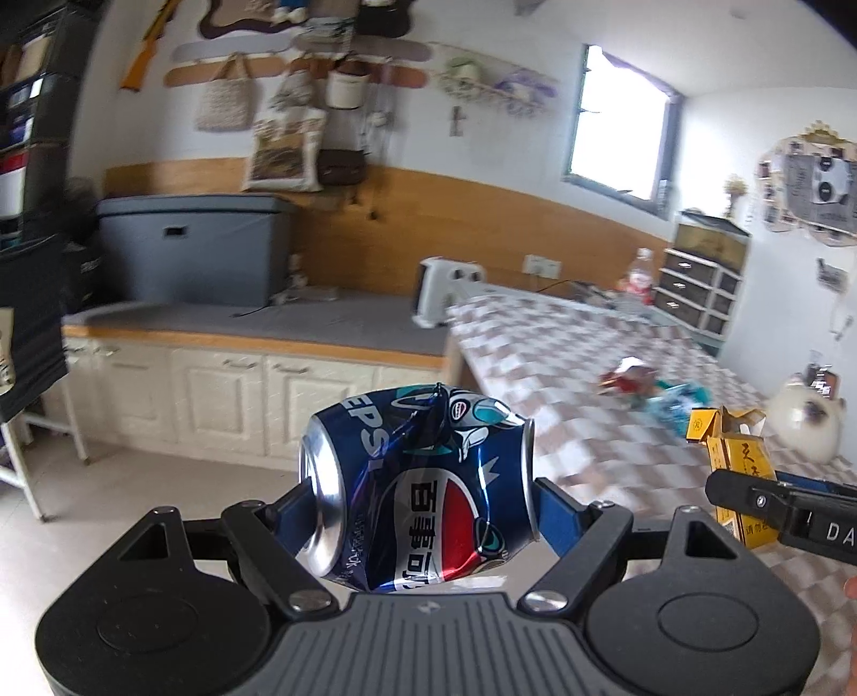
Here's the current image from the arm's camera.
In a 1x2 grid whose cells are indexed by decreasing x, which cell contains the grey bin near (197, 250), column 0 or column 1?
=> column 1
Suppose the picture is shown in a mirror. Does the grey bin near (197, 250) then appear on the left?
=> no
